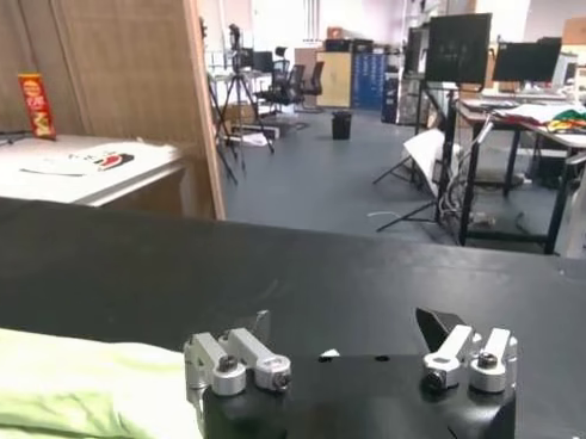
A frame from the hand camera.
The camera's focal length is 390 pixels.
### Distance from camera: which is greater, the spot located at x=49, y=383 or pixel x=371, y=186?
pixel x=371, y=186

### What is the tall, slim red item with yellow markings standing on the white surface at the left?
A snack package

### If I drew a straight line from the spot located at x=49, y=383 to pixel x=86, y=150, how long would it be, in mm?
about 957 mm

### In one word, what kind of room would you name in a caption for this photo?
Workshop

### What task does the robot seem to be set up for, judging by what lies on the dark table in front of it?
It seems to be set up to handle a piece of cloth.

